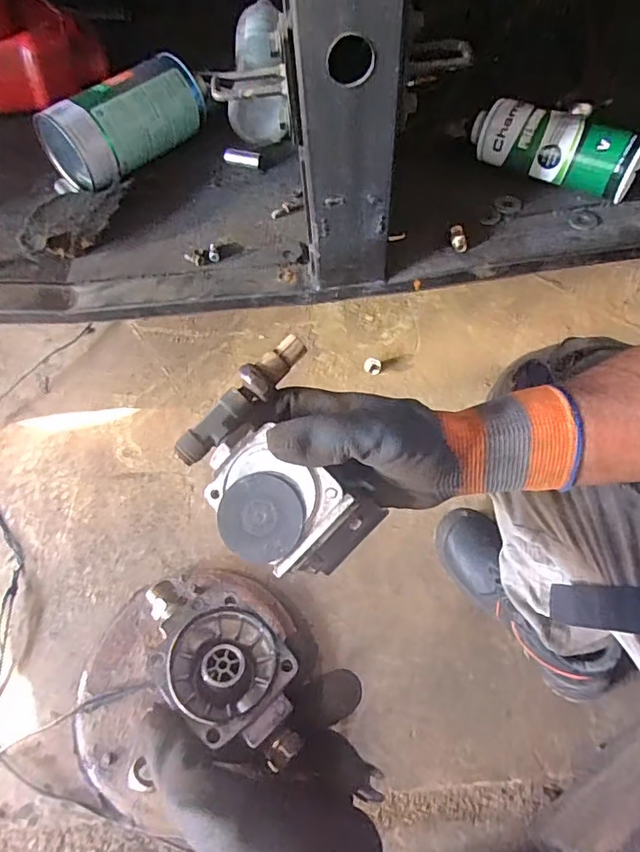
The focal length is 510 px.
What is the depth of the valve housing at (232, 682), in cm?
27.2
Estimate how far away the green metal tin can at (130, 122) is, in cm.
60.6
